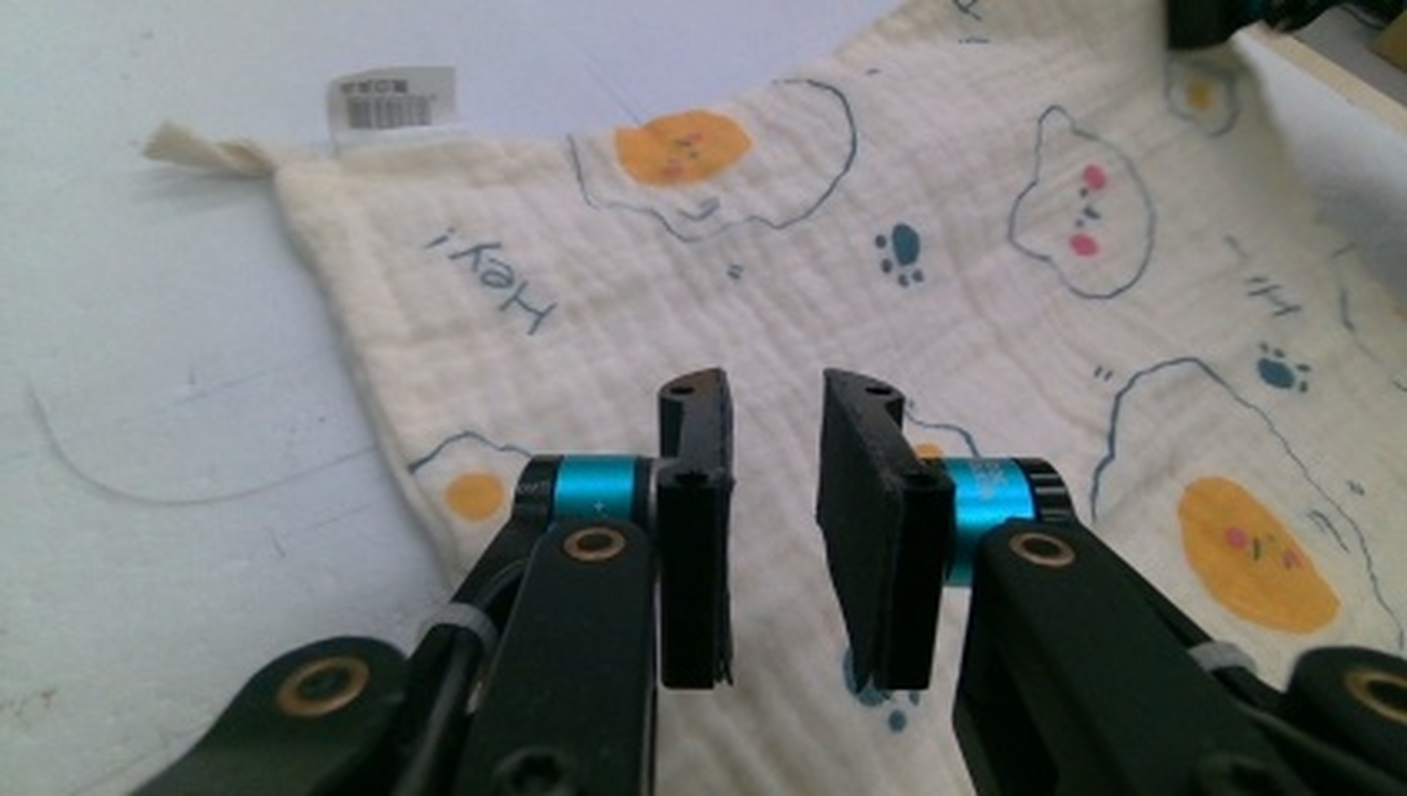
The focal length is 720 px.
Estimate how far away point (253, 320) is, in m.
0.14
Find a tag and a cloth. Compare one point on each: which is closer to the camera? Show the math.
Tag: pixel (383, 101), depth ≈ 18.5 cm
Cloth: pixel (990, 217), depth ≈ 21.1 cm
Depths: 18.5 < 21.1
Closer to the camera: tag
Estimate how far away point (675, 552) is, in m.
0.08
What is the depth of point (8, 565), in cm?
10.9
